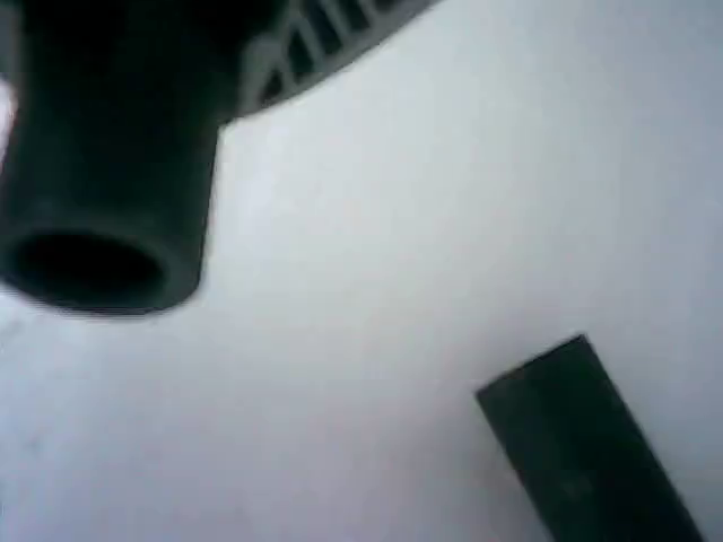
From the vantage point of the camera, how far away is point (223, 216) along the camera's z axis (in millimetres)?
181

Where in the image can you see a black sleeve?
(106, 168)

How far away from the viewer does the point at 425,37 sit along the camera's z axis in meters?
0.175

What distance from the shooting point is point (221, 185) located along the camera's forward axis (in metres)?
0.180
